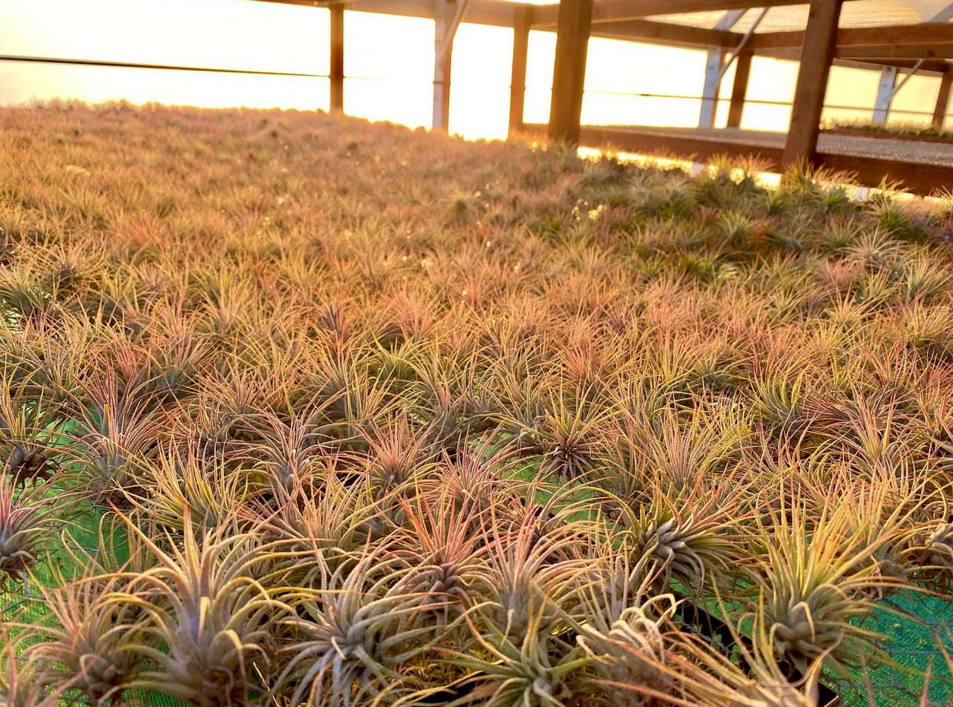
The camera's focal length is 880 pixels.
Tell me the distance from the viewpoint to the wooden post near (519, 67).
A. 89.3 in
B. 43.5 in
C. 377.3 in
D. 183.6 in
D
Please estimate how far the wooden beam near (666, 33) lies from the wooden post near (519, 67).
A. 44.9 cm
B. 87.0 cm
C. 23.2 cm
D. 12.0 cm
B
